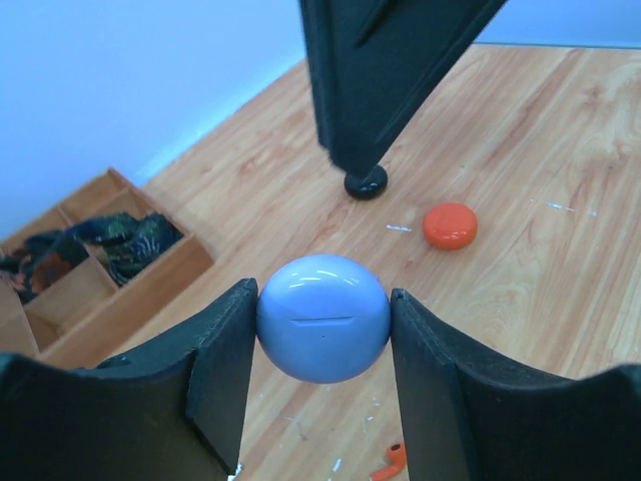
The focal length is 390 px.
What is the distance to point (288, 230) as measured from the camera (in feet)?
1.44

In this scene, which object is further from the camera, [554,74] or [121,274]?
[554,74]

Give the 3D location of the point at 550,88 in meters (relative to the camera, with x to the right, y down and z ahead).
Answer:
(0.276, -0.191, 0.477)

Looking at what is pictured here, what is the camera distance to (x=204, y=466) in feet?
0.28

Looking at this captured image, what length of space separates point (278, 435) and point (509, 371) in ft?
0.85

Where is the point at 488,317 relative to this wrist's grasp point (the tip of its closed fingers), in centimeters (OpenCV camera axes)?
(12.7, 3.9, 15.6)

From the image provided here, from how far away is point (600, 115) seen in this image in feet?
1.38

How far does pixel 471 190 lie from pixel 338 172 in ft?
0.53

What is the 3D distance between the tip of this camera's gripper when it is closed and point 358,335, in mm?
25

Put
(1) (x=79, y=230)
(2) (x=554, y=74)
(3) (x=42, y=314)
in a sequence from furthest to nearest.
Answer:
(2) (x=554, y=74)
(3) (x=42, y=314)
(1) (x=79, y=230)

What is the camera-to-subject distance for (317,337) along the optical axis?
0.13 m

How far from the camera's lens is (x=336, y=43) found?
0.10m

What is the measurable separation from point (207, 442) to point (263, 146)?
1.731 feet

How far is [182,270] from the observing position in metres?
0.41

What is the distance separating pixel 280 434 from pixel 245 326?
8.06 inches

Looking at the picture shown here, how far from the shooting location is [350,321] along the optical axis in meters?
0.13

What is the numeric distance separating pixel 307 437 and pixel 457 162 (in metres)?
0.32

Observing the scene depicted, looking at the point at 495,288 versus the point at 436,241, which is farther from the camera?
the point at 436,241

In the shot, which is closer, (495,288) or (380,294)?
(380,294)

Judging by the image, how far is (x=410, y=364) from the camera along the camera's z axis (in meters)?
0.11

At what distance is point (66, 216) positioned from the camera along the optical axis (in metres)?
0.53

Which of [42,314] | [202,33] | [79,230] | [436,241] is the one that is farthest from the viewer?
[202,33]

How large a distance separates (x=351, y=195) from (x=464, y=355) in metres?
0.37

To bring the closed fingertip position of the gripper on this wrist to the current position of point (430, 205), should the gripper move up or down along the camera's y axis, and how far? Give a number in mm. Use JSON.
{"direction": "up", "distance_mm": 58}

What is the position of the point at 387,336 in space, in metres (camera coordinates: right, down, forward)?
(0.021, 0.032, 0.137)

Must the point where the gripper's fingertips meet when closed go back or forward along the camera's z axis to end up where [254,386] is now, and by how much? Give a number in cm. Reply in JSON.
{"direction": "forward", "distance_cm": 17.4}

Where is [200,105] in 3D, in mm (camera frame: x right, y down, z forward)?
(-215, -236, 665)
